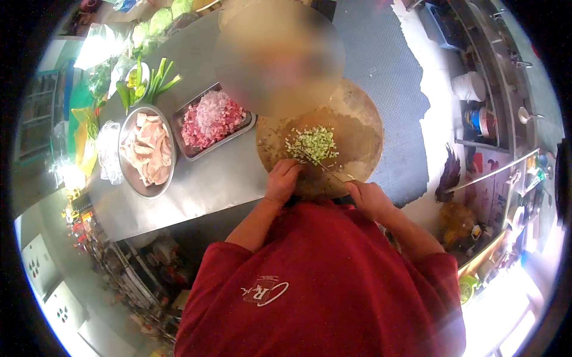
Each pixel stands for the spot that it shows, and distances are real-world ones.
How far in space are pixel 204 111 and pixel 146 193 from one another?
430 mm

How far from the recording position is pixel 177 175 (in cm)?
64.5

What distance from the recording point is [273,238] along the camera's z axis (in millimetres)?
421

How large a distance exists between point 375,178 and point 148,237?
7.633 ft

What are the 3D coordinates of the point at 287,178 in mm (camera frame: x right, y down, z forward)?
(-11, -15, 461)

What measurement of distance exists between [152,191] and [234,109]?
467 millimetres

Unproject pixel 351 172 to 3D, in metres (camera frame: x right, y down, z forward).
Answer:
(0.172, -0.035, 0.507)

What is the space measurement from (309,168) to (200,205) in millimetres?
463

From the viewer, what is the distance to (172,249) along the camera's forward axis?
146.9 centimetres

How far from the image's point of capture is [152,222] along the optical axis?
0.720 metres

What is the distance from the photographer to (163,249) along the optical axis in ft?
4.791

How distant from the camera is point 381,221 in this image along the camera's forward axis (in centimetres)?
37.6

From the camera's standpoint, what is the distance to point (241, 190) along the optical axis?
0.651 metres

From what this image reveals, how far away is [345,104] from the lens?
1.487ft

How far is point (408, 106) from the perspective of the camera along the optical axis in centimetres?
113.9

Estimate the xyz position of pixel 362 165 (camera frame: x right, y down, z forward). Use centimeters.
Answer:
(20.5, -5.5, 49.9)
